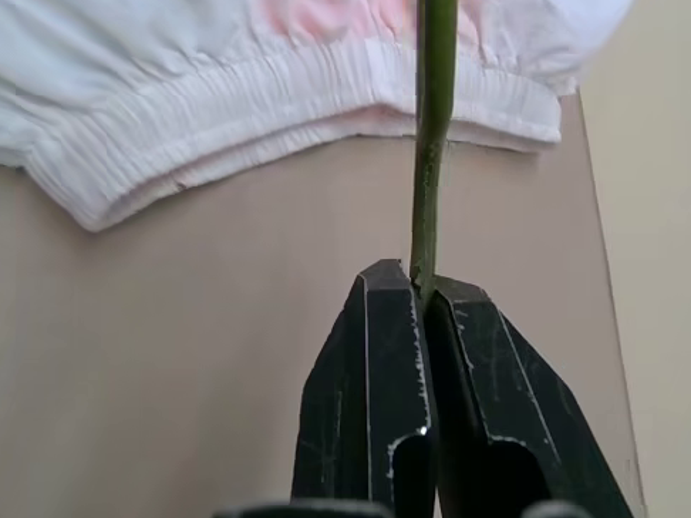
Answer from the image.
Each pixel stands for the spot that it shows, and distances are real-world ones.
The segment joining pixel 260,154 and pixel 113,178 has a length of 0.057 metres.
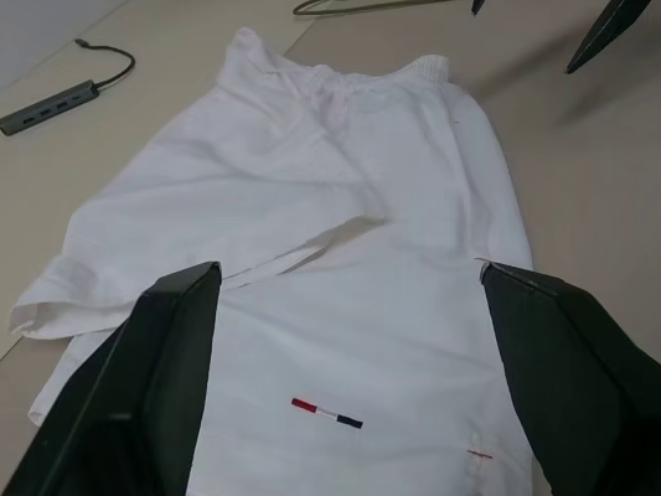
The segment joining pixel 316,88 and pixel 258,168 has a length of 0.104 metres.
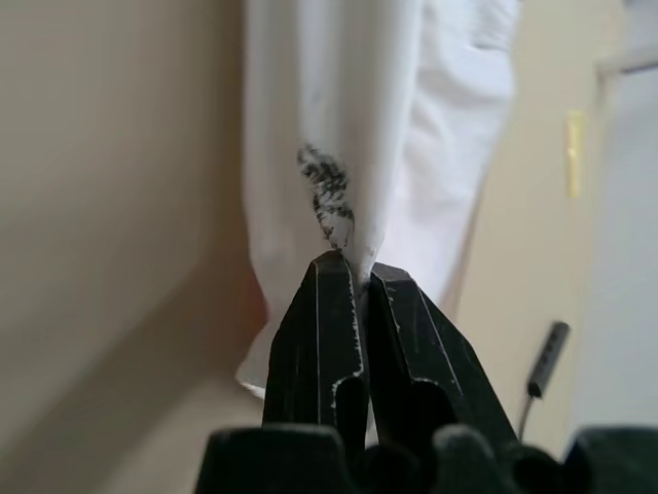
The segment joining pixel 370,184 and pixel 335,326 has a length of 0.029 metres.
